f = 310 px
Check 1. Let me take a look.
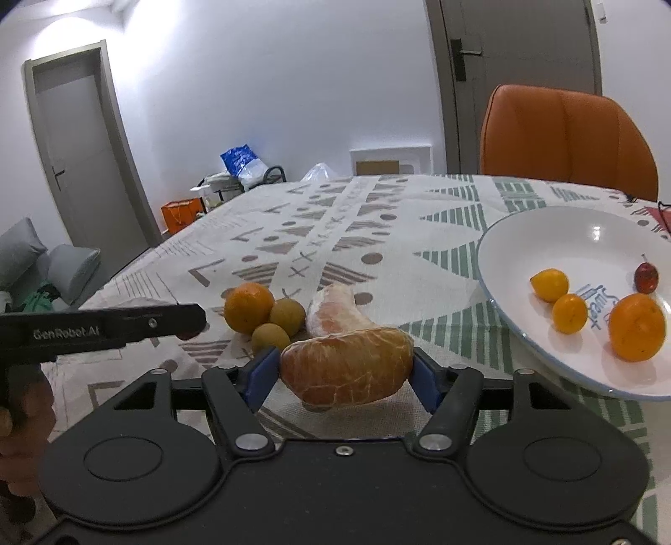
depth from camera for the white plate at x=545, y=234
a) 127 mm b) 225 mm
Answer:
b)
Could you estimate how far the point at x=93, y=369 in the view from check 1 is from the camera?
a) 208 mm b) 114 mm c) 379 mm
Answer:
a)
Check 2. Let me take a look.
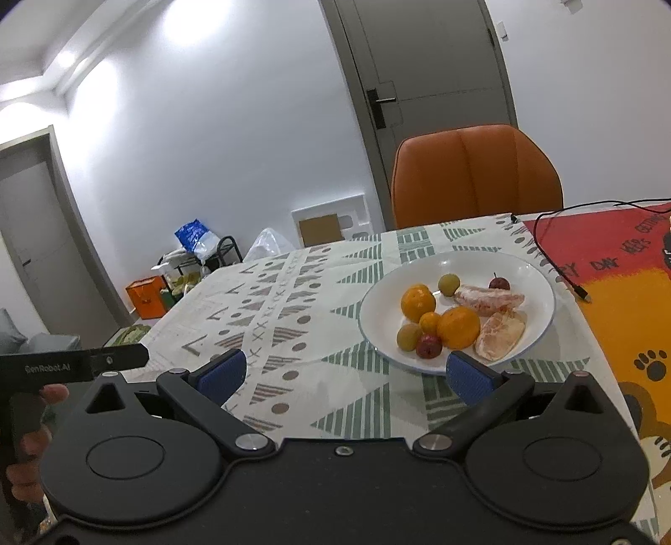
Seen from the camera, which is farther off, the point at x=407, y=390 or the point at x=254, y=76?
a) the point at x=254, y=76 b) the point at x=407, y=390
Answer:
a)
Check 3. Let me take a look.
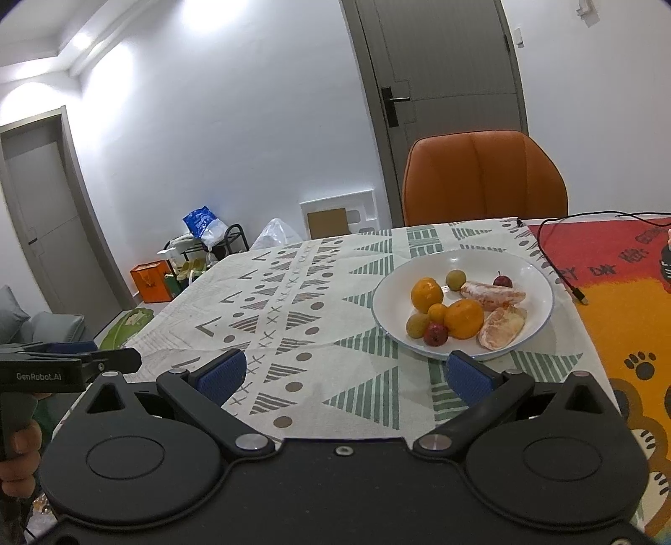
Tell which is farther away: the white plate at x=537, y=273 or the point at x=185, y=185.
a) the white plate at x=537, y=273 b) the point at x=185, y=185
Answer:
b)
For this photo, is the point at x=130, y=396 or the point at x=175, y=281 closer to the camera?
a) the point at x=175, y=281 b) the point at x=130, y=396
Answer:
b)
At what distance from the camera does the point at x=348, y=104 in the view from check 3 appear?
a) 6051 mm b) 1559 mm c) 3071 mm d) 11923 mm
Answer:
b)
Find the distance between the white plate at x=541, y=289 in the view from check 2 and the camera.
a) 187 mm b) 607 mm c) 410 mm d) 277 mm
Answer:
d)
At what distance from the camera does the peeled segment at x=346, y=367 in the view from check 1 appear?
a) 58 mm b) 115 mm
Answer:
b)
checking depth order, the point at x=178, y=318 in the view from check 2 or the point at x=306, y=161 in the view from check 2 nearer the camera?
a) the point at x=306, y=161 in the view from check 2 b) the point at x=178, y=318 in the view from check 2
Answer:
b)
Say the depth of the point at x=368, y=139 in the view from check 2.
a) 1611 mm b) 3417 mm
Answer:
a)
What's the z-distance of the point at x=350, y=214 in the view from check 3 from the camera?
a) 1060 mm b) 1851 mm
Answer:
b)
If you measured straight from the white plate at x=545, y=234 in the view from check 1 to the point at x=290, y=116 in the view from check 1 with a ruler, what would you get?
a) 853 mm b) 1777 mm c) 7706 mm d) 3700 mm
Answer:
b)
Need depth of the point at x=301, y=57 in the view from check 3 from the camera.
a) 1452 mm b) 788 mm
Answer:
a)
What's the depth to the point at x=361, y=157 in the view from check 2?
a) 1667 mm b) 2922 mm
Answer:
a)
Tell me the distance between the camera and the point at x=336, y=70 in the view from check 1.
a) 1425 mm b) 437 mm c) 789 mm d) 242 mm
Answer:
a)
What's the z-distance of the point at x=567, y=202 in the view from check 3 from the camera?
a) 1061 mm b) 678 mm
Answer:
b)
